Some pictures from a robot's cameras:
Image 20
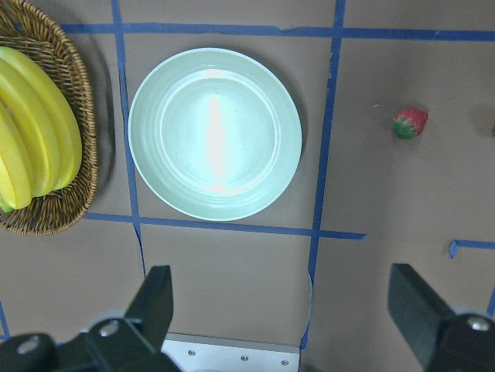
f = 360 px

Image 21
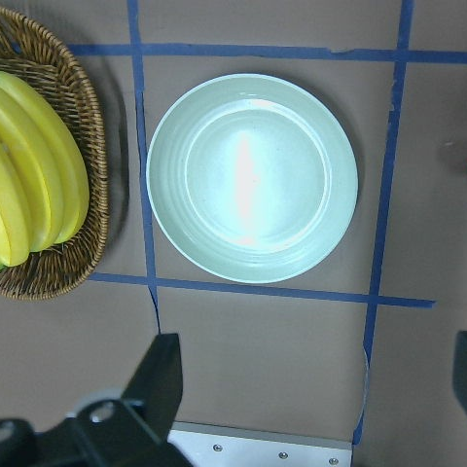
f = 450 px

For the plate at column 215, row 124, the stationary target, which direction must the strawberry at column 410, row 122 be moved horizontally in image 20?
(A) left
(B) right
A

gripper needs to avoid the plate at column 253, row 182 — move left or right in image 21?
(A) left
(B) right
B

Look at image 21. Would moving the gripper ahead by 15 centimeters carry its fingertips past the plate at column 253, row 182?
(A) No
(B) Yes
A

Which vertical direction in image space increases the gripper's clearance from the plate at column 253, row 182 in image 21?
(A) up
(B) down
B

